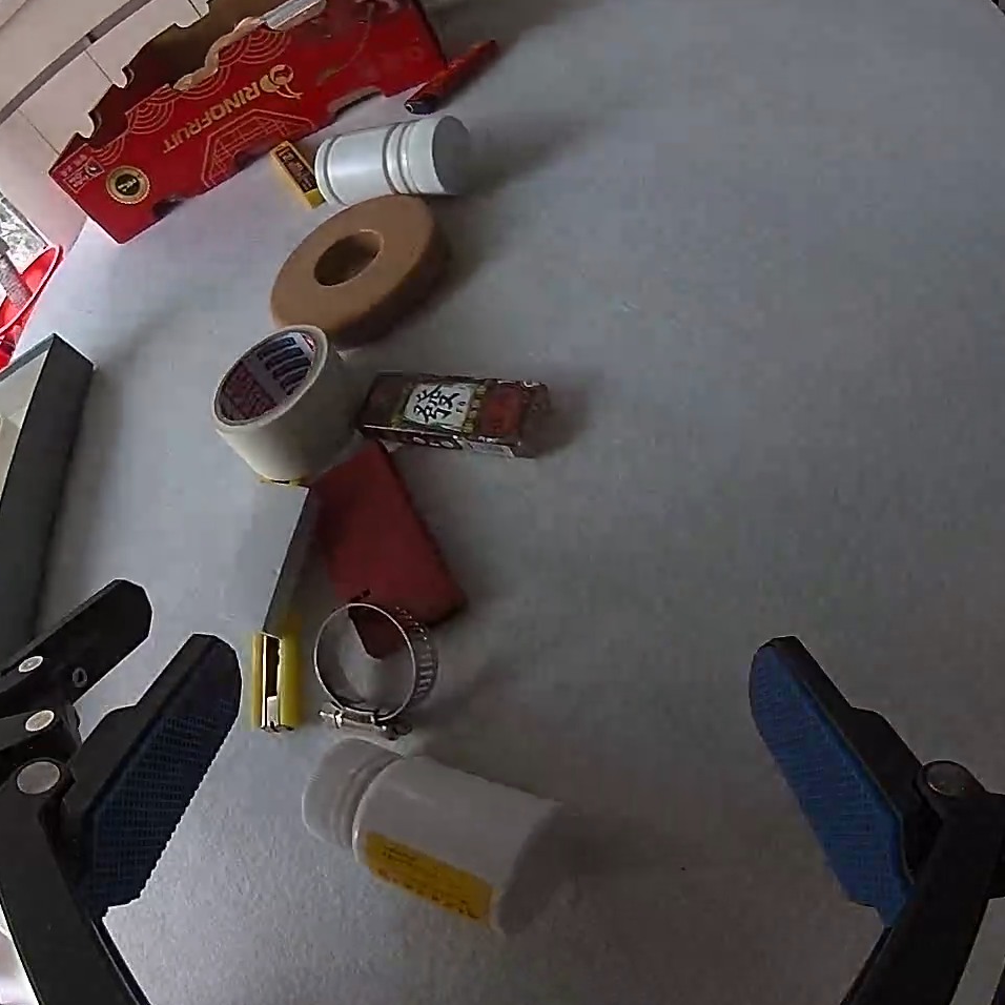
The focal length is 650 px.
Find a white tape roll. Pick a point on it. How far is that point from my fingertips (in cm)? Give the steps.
Where the fingertips would meet: pixel (499, 637), depth: about 12.9 cm
White tape roll: pixel (285, 406), depth: about 20.3 cm
Forward = object depth - fingertip depth = 20.3 - 12.9 = 7.4 cm
Right of the fingertips: about -6.9 cm
Down from the fingertips: about -5.4 cm
Straight-line distance = sqrt(forward^2 + right^2 + down^2) = sqrt(7.4^2 + (-6.9)^2 + (-5.4)^2) = 11.5 cm
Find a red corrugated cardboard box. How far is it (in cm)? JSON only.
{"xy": [214, 93], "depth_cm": 33.8}
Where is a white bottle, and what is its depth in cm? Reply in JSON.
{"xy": [477, 846], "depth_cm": 12.0}
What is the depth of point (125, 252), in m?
0.410
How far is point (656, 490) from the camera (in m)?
0.183
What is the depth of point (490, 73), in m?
0.337
